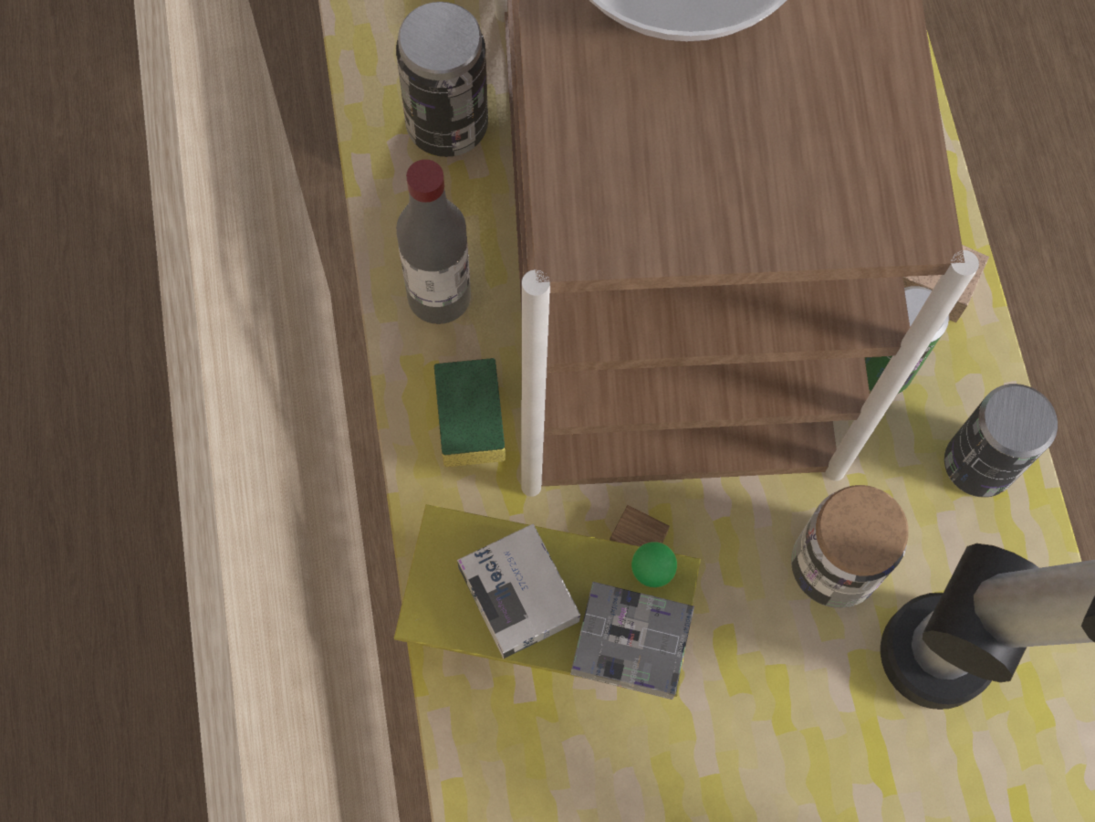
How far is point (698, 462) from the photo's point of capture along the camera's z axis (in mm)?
1392

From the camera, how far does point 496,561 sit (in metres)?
1.253

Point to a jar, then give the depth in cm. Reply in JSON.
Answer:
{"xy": [443, 79], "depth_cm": 138.1}

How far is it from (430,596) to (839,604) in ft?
1.173

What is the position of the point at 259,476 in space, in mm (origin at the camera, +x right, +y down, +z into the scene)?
(-211, 48, 1138)

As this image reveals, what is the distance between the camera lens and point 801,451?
1.397m

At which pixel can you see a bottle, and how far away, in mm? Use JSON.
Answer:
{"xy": [433, 247], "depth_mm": 1312}

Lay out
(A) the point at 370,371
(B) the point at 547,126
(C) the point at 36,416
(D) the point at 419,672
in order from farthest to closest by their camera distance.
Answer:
(C) the point at 36,416
(A) the point at 370,371
(D) the point at 419,672
(B) the point at 547,126

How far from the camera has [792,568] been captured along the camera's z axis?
1.369 metres

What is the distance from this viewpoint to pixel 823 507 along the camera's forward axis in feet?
4.170

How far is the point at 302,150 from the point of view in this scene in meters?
2.521

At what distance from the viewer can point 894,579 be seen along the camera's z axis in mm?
1376

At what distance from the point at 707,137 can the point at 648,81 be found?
57 mm

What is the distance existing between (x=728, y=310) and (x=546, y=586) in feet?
0.904

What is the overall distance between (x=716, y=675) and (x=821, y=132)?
1.707 feet

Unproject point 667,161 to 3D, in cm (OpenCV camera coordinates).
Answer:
(7.9, -16.3, 101.9)

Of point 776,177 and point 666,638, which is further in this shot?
point 666,638

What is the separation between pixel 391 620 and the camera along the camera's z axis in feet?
7.416

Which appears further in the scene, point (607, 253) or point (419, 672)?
point (419, 672)
